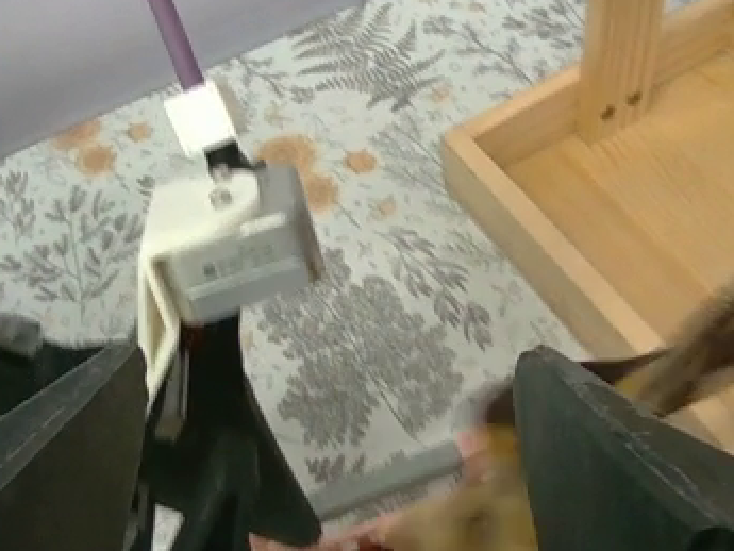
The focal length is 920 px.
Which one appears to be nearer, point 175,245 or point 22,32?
point 175,245

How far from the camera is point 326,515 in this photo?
487 mm

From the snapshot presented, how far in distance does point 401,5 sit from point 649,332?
1.189ft

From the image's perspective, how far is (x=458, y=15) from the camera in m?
0.70

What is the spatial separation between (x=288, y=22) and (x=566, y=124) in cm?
25.8

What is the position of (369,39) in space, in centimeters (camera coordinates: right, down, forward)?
(0.1, -18.1, 70.1)

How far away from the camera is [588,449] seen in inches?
4.19

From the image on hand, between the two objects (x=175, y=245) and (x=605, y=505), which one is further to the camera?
(x=175, y=245)

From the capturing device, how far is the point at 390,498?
18.96 inches

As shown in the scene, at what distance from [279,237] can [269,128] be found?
0.43 meters

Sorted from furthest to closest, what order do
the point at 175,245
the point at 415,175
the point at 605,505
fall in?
the point at 415,175, the point at 175,245, the point at 605,505

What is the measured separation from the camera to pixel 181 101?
273mm

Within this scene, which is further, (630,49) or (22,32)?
(22,32)

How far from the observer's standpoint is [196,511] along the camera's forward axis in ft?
0.76

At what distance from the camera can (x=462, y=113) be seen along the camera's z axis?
0.65 metres

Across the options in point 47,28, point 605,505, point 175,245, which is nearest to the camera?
point 605,505

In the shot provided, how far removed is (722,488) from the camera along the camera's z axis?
0.09m

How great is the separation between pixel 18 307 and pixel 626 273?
0.39 metres

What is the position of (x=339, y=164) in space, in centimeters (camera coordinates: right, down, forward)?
(-2.0, -7.6, 63.3)

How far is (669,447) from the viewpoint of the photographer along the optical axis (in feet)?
0.33

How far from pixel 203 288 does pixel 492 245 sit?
35.3 centimetres

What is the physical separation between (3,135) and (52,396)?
669 millimetres

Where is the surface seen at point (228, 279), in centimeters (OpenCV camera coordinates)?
(-3.7, 0.1, 24.7)
